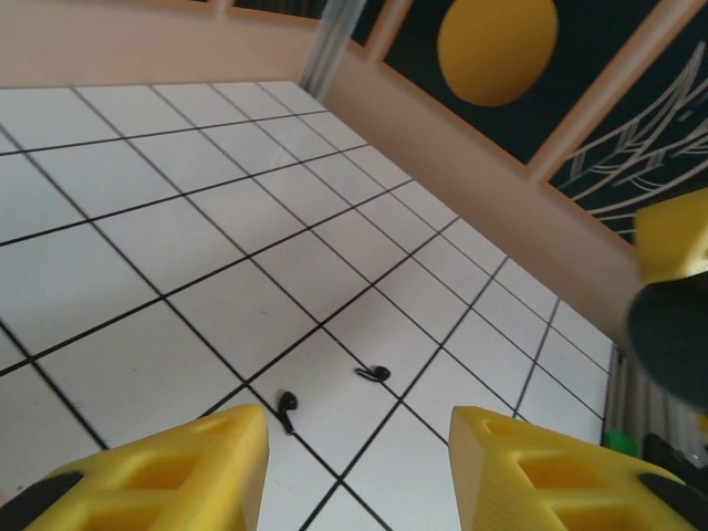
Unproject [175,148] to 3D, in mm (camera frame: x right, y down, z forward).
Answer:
(-204, -138, 503)

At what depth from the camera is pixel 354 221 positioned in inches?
22.25

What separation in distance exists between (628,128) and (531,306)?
11.36 inches

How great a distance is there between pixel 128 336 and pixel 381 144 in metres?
0.611

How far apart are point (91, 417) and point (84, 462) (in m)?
0.247

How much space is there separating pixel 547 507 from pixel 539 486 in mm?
15

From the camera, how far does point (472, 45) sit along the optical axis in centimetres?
68.3

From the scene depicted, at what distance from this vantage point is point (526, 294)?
2.092 feet

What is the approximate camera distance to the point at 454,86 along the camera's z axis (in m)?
0.718

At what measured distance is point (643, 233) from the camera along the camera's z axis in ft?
0.493

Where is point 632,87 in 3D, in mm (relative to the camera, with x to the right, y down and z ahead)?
(388, -249, 599)

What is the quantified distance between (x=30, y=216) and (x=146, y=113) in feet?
0.737

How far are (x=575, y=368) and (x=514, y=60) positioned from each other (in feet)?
1.505

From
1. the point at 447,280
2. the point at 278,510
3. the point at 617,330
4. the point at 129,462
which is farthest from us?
the point at 617,330

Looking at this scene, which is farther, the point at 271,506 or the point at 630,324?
the point at 271,506

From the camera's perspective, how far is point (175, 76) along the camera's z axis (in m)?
0.598

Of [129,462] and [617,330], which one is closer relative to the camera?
[129,462]

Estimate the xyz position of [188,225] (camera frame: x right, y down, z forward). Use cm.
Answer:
(-16.0, -4.2, 42.8)

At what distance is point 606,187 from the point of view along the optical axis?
65.3 centimetres

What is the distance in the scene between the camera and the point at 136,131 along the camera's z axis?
492 mm

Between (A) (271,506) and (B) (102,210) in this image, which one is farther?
(B) (102,210)

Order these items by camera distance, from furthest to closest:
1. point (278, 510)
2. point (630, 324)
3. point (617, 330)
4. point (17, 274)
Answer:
point (617, 330), point (17, 274), point (278, 510), point (630, 324)

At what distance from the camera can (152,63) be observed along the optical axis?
0.556 m
